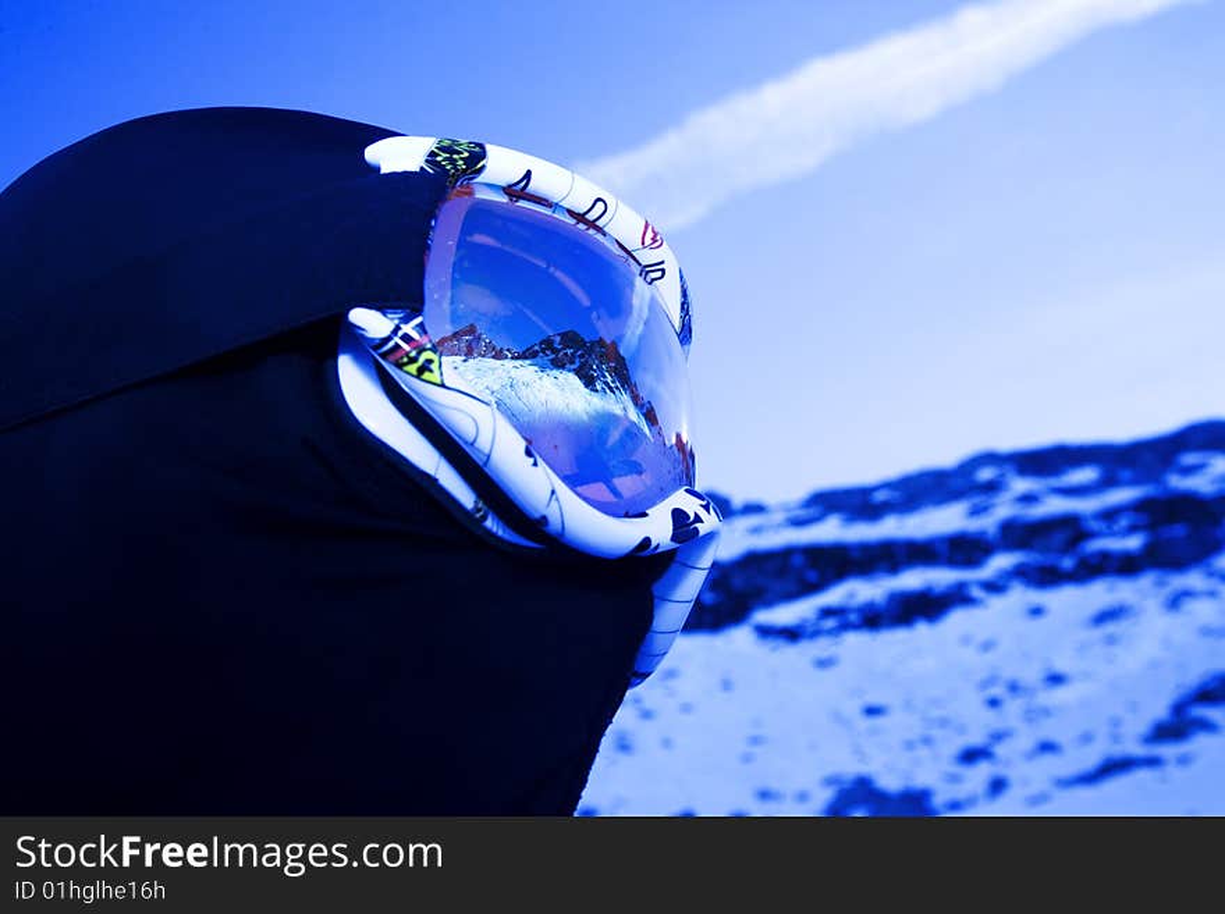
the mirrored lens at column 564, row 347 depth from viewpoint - 0.624 meters
